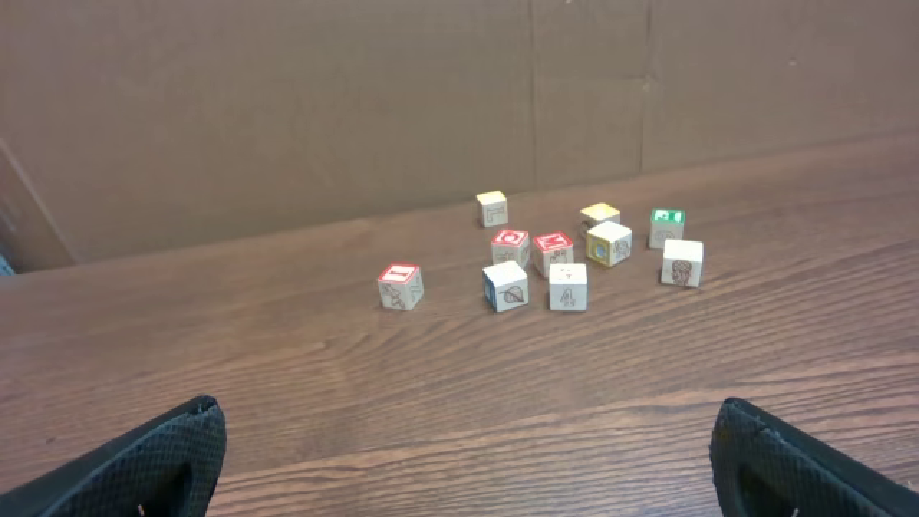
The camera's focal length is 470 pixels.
Would a ruler show the red-faced block @ (399, 285) as wider than 0.02 m? Return a boolean.
True
Depth reading at the red-faced block @ (399, 285), in m? Just the number.
0.410
how far is it the red-faced block @ (399, 285) to the green-faced block @ (665, 227)
Answer in m. Just the number.
0.260
Give the depth of the pale yellowish block @ (600, 217) relative to the camera. Answer in m. Just the number.
0.472
